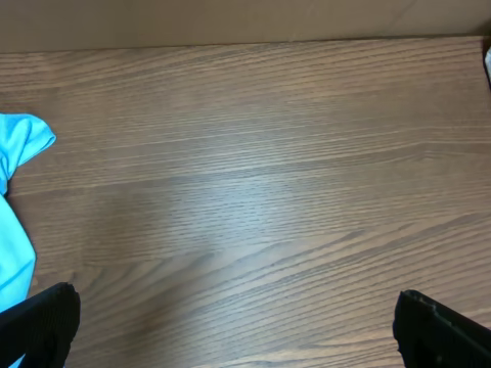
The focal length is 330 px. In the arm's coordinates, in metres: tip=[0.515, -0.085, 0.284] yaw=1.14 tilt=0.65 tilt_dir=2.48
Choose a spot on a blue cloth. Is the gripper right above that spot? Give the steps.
Blue cloth: pixel (17, 136)
Going straight down, the gripper lands at: (192, 258)
Gap right in the image ≈ -0.191 m
Gap up in the image ≈ 0.129 m
Image right, in the arm's axes = (cos(yaw), sin(yaw)) = (cos(1.14), sin(1.14)) = (0.418, 0.909)
Image up, in the arm's axes = (-sin(yaw), cos(yaw)) = (-0.909, 0.418)
Move = gap right × image right + gap up × image up = -0.191 × (0.418, 0.909) + 0.129 × (-0.909, 0.418) = (-0.197, -0.120) m
Goal = tip + move = (0.515, -0.085) + (-0.197, -0.120) = (0.318, -0.205) m
Length of the move = √((-0.197)² + (-0.120)²) = 0.231 m
Lined up (within 0.02 m)? 0.231 ≥ 0.02, so no
